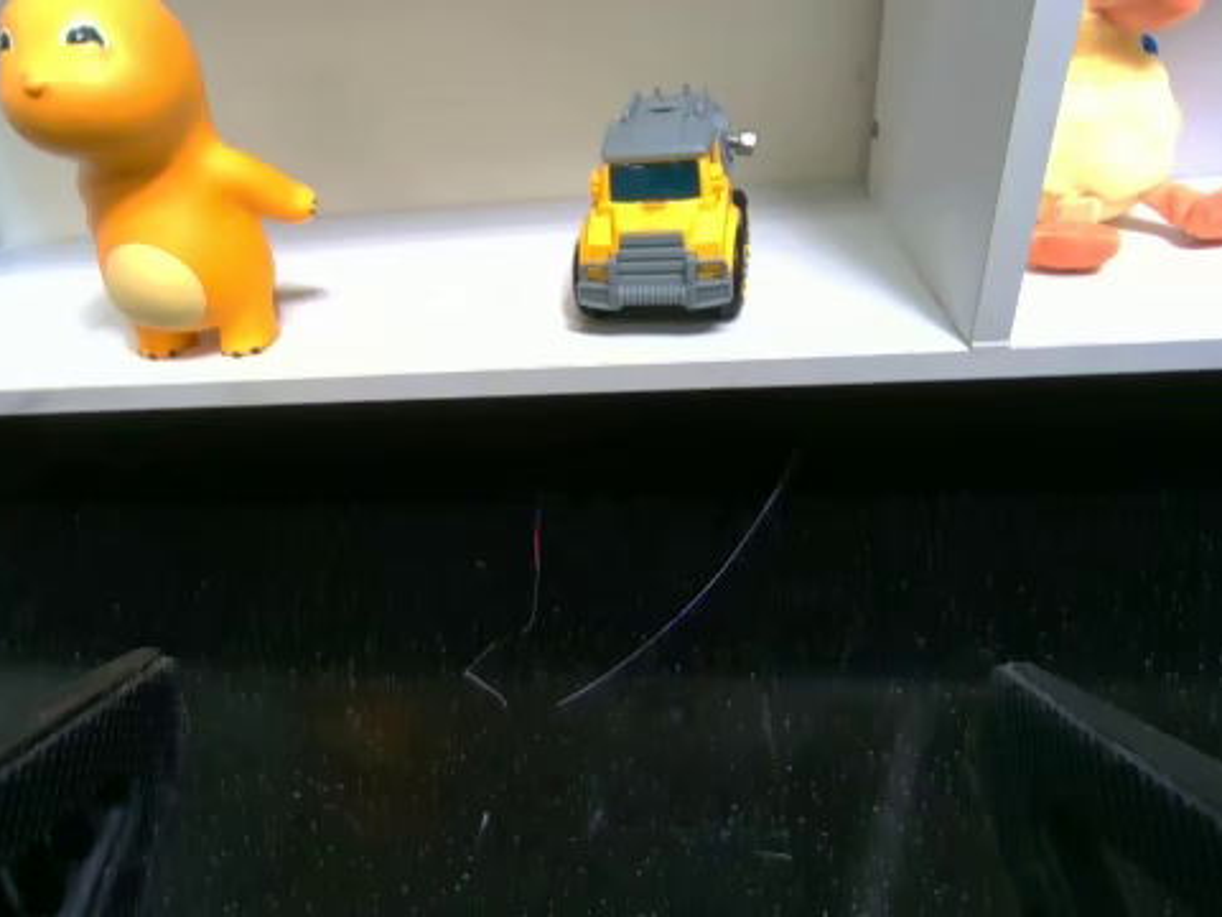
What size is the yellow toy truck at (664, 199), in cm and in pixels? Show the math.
Actual size ≈ 8.0 cm
Edge pixels: (657, 308), (671, 95)
Apparent size = sqrt((671 - 657)^2 + (308 - 95)^2) = 213 px
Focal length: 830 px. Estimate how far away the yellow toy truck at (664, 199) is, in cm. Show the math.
Depth = focal length * actual size / apparent size = 830 * 8.0 / 213 = 31.2 cm
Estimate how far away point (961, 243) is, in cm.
28.2
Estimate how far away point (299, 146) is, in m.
0.462
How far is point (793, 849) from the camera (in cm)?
23.8
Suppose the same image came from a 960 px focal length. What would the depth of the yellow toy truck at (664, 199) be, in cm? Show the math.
Depth = focal length * actual size / apparent size = 960 * 8.0 / 213 = 36.1 cm
